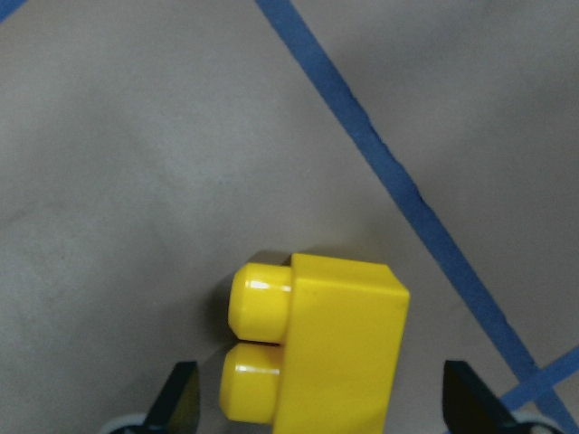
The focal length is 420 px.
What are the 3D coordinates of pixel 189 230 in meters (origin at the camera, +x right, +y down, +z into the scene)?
(-0.039, 0.004, 0.161)

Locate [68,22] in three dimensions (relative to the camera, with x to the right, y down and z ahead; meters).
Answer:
(-0.078, -0.069, 0.146)

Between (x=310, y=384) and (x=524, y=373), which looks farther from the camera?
(x=524, y=373)

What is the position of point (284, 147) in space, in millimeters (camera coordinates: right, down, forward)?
(-3, -27, 157)

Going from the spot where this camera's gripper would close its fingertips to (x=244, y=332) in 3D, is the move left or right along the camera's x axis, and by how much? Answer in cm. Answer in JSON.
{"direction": "left", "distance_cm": 2.8}

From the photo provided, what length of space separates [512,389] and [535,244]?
6.4 cm

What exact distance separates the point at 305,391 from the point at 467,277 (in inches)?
3.13

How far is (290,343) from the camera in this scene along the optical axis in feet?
0.452

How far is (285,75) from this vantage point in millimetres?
152

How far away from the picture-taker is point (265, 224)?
0.162m

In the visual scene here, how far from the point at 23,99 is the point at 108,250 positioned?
2.43 inches

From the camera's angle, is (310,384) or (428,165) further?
(428,165)

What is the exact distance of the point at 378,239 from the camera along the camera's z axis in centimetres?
16.5

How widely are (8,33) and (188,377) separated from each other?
0.439 ft

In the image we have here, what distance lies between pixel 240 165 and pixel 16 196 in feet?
0.276

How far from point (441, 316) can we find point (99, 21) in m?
0.170

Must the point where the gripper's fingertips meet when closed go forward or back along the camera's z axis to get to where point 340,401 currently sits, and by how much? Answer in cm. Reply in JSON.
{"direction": "back", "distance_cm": 1.9}

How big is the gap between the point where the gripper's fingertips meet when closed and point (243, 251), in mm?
54

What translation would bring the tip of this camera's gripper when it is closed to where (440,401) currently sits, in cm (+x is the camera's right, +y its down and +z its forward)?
(5.1, 2.1, 1.9)

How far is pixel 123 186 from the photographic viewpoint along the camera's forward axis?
0.157 metres

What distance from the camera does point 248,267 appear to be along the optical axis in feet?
0.474

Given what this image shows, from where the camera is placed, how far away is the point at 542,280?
170 mm

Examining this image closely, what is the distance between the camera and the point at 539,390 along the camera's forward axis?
0.588 ft

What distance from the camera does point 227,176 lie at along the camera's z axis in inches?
6.22
